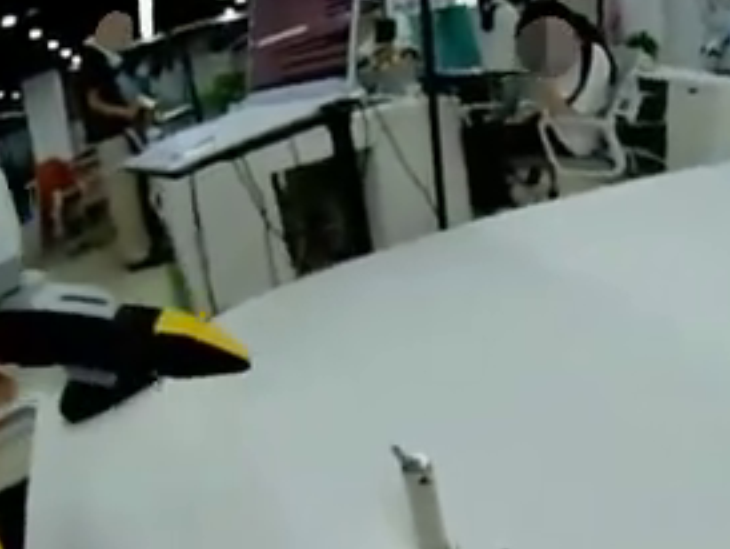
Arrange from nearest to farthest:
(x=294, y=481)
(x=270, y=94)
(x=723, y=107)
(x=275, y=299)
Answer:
(x=294, y=481) < (x=275, y=299) < (x=270, y=94) < (x=723, y=107)

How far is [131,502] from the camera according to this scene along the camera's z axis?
1.114 feet

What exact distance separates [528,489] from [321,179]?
2056mm

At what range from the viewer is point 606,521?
0.247 m

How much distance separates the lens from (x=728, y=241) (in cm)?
55.6

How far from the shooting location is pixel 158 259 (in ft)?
11.801

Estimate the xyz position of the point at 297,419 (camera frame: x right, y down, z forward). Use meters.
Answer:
(-0.049, 0.100, 0.388)

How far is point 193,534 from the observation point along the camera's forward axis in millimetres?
301

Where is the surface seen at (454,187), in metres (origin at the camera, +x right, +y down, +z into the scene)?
(0.342, -0.351, 2.230)

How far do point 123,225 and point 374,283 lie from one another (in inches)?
136.92

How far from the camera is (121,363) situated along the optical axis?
0.234 meters

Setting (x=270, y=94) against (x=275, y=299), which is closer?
(x=275, y=299)

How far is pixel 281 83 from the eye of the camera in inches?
32.53

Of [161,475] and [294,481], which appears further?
[161,475]

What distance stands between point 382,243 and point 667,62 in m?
4.636

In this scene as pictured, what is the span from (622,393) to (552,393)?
0.047 m

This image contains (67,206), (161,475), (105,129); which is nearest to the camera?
(161,475)

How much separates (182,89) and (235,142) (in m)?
4.922

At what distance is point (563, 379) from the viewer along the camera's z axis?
36.7cm

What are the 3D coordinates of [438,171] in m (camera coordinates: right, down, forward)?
(0.254, -0.381, 2.049)

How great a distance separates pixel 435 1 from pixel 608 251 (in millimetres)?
1568

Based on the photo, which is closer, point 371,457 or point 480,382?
point 371,457

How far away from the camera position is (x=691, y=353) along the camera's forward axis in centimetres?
36.8
